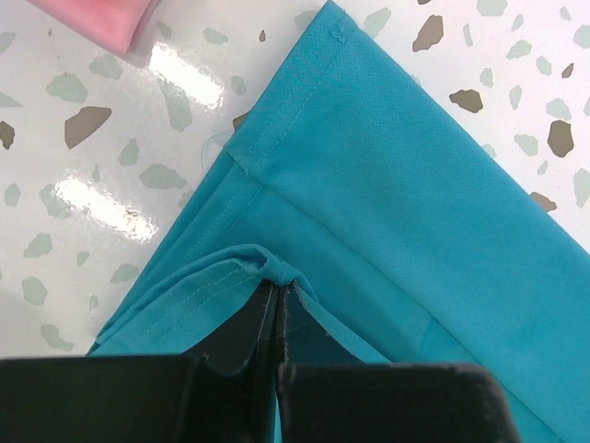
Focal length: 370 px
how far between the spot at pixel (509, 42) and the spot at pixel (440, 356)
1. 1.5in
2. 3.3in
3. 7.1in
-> 3
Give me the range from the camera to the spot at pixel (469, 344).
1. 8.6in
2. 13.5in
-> 1
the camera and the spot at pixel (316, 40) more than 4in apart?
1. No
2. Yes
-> 2
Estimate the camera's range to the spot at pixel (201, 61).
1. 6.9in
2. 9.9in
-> 1
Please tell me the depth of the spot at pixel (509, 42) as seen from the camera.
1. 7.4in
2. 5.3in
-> 1
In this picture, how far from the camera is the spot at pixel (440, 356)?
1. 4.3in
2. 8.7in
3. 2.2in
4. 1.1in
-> 2
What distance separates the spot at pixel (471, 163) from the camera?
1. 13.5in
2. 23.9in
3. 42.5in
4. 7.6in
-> 4
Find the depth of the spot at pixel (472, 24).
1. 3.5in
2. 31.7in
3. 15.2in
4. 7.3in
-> 4
